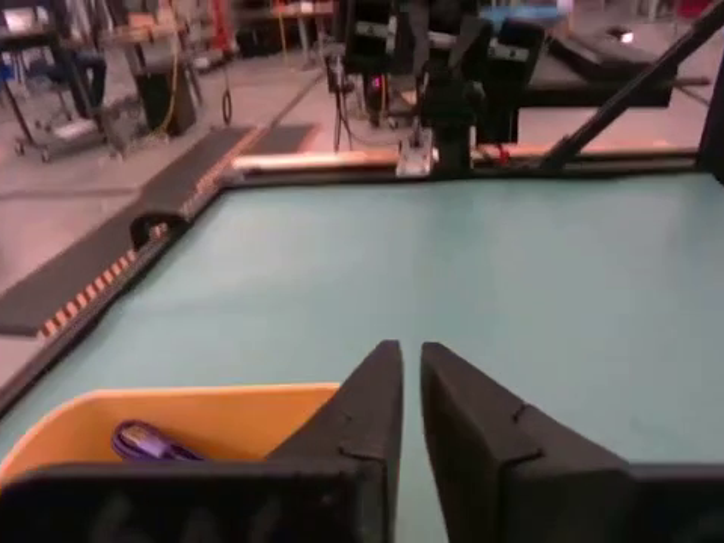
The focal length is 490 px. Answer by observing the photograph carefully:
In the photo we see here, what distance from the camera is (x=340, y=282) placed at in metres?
0.526

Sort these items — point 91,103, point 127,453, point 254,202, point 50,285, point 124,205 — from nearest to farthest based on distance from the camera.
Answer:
point 127,453 < point 254,202 < point 50,285 < point 124,205 < point 91,103

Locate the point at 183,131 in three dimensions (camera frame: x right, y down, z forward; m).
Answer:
(-1.531, -1.195, 4.196)

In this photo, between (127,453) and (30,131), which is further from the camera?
(30,131)

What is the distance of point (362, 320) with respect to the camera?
0.465 m

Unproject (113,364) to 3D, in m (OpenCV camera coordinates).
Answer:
(-0.228, 0.085, 0.448)

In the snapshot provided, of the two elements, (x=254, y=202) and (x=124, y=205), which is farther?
(x=124, y=205)

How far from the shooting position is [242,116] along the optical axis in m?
4.295

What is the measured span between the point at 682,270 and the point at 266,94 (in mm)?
4633

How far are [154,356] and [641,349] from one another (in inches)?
16.73

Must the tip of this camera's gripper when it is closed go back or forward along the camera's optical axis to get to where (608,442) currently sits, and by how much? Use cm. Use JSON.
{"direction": "forward", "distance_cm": 21.5}

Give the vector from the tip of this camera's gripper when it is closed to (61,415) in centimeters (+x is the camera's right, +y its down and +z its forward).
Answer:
(-19.3, 6.7, 18.4)

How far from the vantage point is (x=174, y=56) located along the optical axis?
3.914 metres

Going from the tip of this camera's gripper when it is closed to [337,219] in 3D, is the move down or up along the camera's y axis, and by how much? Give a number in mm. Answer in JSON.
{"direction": "up", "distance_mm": 90}

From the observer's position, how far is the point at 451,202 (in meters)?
0.663

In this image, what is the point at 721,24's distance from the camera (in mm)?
590

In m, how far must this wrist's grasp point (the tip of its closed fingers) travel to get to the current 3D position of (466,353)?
0.316

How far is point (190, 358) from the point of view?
1.462 feet

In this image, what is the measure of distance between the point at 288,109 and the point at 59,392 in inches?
166.69

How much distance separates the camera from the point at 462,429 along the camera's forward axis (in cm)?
7.4

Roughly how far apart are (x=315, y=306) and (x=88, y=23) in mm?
4368

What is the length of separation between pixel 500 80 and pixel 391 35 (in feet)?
0.384

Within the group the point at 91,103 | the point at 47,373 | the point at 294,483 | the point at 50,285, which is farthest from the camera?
the point at 91,103

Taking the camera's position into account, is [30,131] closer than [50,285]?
No

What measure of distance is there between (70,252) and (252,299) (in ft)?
8.181

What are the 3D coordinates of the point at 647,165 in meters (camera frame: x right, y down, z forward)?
(0.409, -0.152, 0.691)

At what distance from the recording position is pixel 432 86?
0.650m
